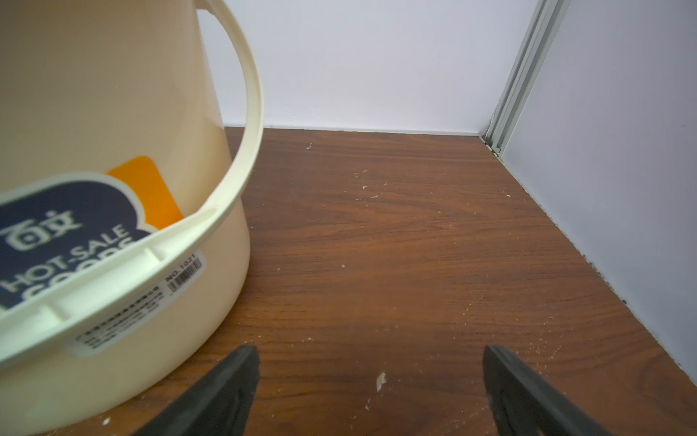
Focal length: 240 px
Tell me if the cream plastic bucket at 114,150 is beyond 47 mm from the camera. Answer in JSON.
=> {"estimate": true}
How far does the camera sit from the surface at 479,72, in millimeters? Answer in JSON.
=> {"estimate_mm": 431}
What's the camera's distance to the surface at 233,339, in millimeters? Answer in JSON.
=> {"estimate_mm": 179}
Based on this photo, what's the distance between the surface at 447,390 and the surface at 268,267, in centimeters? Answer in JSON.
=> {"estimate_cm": 17.0}
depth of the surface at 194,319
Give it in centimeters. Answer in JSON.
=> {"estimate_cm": 14.6}
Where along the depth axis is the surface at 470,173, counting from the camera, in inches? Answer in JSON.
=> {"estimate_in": 14.8}
